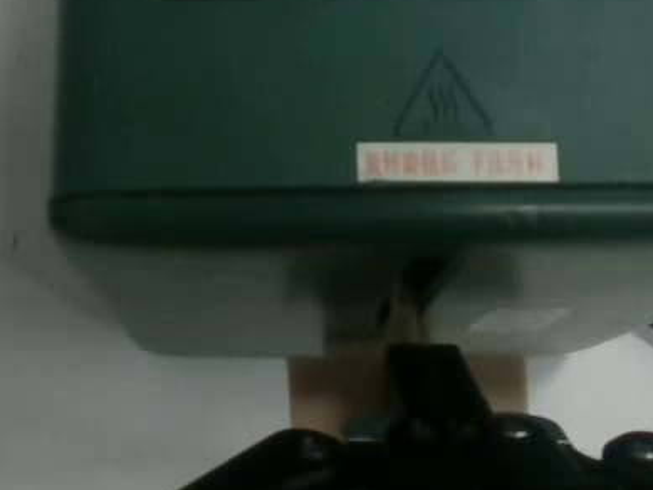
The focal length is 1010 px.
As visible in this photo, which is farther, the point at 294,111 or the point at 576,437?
the point at 576,437

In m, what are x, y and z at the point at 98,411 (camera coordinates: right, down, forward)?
(-0.069, 0.051, 0.307)

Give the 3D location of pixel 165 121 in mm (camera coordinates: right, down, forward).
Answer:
(-25, -19, 158)

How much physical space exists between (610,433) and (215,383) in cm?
11.9

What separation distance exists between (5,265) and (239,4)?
0.597ft

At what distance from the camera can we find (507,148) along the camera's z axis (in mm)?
159

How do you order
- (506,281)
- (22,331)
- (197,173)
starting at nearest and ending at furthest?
1. (197,173)
2. (506,281)
3. (22,331)

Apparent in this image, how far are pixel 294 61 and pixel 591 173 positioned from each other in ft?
0.161

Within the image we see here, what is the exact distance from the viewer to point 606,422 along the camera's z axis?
1.031 feet

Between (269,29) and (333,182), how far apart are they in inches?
1.07

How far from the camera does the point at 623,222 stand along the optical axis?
16.2 centimetres

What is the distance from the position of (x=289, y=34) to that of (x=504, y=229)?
0.046 metres

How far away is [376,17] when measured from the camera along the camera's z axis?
16.2 cm

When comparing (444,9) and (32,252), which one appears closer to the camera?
(444,9)

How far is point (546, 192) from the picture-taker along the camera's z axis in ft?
0.523

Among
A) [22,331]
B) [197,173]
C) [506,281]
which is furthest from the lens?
[22,331]

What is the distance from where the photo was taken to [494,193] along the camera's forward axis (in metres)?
0.158

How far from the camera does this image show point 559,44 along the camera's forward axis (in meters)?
0.163

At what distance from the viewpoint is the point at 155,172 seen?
0.157 m

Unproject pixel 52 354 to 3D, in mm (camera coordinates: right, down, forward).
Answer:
(-84, 34, 310)

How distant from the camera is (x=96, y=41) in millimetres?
160
